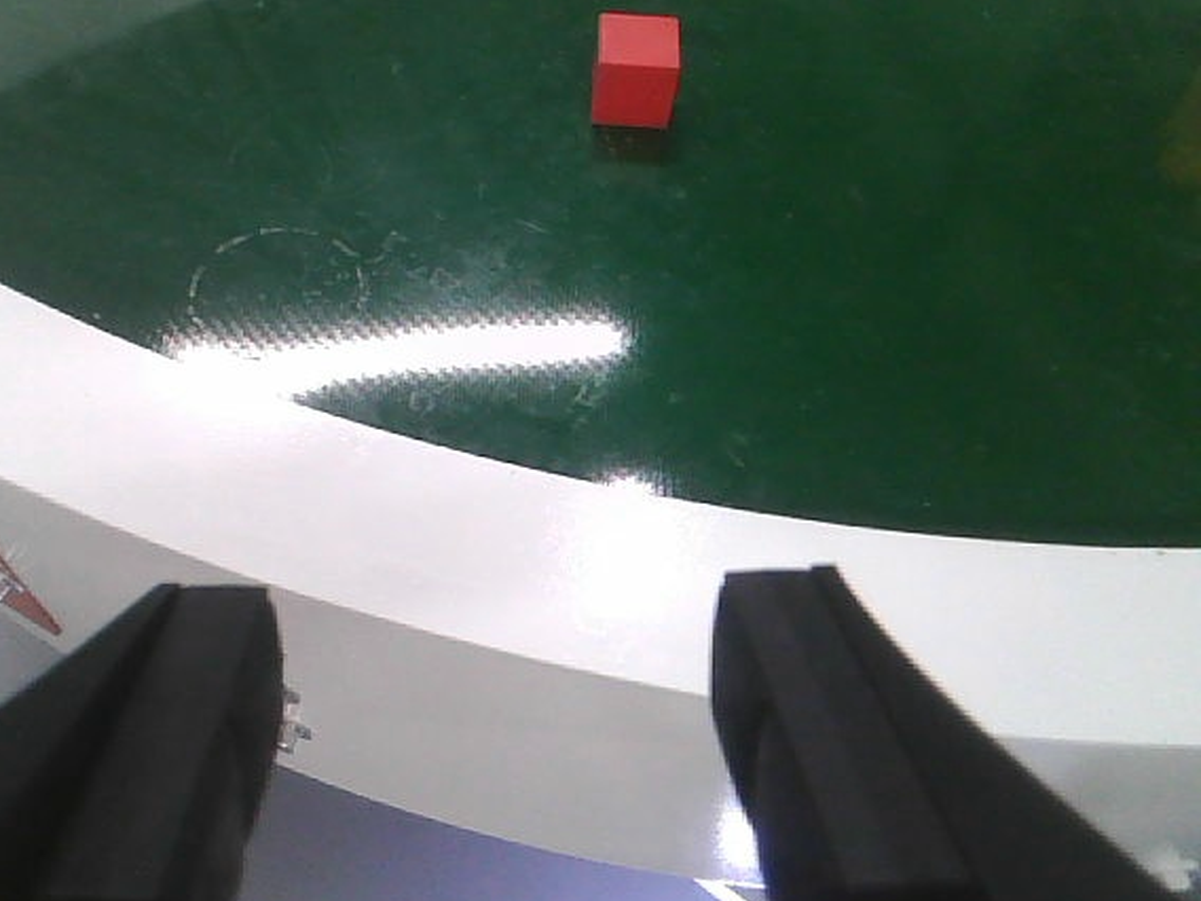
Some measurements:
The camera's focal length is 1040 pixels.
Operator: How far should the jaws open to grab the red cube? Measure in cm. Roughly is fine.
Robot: 4
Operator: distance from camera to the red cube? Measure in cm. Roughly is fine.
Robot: 45
